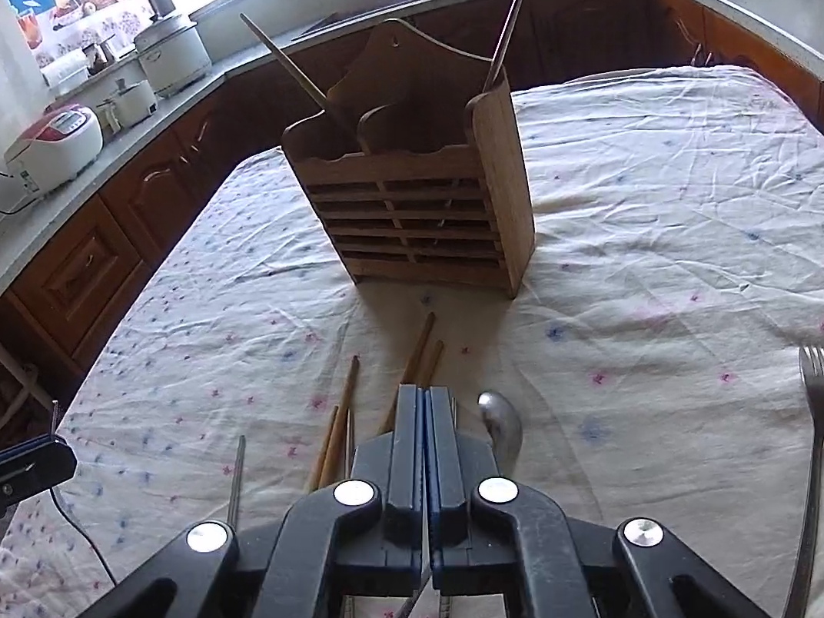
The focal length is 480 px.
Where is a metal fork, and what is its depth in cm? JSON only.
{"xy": [818, 357], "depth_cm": 19.9}
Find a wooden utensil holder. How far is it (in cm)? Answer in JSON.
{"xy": [429, 201], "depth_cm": 30.1}
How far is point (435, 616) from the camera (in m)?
0.181
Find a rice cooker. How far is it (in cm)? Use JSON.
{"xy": [173, 54], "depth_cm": 150.8}
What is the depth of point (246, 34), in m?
1.964
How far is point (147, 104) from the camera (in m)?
1.375
